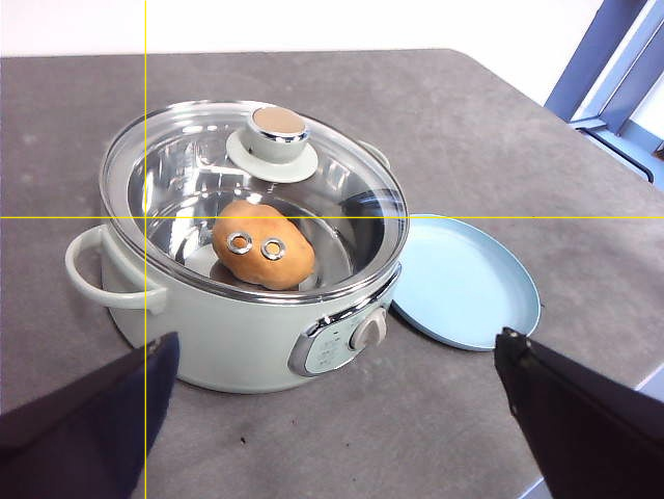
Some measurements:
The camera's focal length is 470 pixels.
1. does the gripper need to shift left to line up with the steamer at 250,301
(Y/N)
Y.
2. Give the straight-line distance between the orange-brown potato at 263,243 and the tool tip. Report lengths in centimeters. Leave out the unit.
25
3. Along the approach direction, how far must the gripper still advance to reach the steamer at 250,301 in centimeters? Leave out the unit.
15
